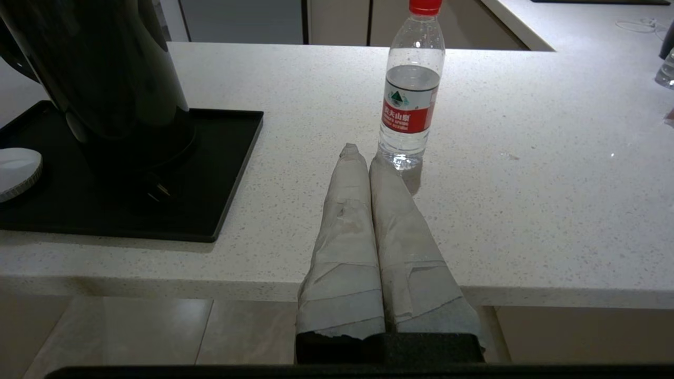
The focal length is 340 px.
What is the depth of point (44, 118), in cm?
50.6
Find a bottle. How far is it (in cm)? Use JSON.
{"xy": [415, 63], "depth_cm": 36.0}
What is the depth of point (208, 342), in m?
1.07
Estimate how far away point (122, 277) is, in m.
0.34
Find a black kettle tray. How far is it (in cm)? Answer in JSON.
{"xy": [73, 206], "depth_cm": 39.0}
